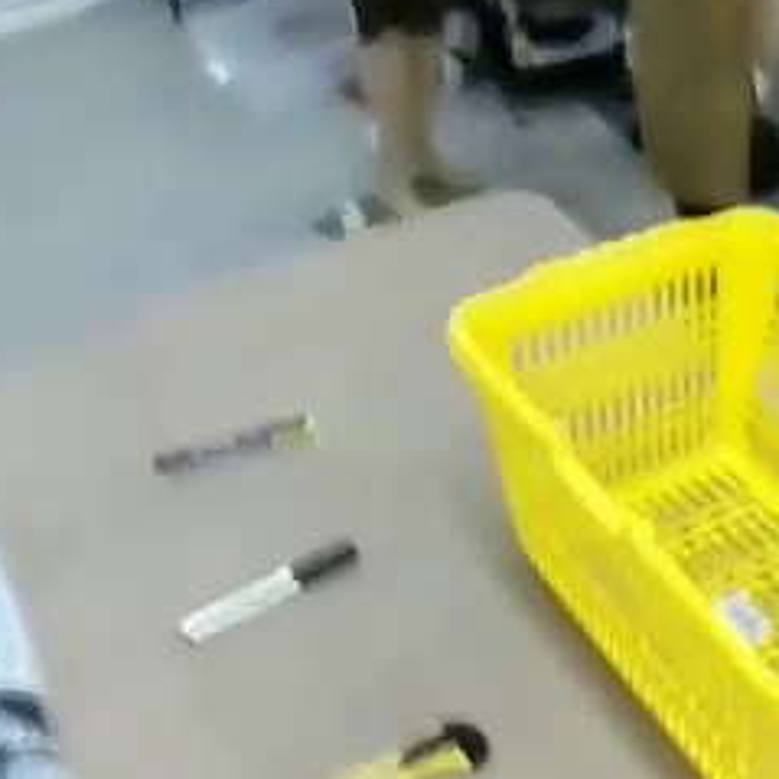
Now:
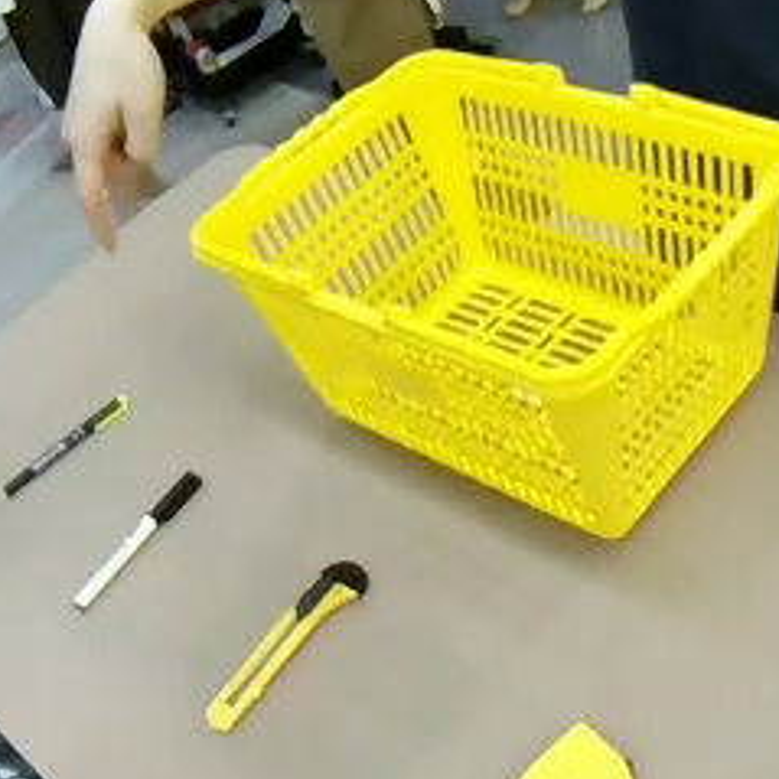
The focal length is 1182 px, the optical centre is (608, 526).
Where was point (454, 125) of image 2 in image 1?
[765, 299]
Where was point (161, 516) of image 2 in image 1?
[303, 576]
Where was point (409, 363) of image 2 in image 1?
[629, 579]
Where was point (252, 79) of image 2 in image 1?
[558, 88]
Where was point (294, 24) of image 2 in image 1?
[619, 51]
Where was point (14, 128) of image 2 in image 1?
[313, 33]
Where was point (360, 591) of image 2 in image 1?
[475, 764]
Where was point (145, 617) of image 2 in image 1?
[242, 681]
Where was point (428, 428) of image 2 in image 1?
[615, 629]
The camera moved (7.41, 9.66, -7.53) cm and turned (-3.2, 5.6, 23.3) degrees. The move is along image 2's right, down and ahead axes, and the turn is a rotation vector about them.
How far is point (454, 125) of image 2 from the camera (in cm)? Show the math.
In image 1: (765, 299)
Lens distortion: too large to triangulate
Depth by eye ≈ 87.1 cm
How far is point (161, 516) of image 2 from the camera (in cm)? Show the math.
In image 1: (303, 576)
Lens distortion: too large to triangulate
Depth by eye ≈ 85.2 cm
